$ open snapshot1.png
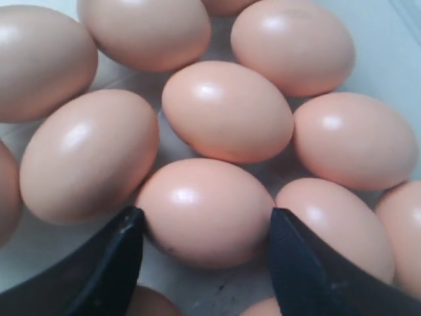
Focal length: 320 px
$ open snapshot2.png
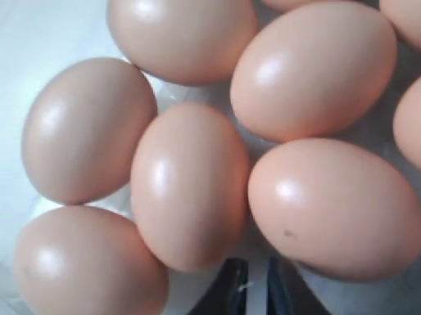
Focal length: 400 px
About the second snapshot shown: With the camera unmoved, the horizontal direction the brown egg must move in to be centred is left.
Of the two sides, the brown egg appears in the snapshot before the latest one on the left.
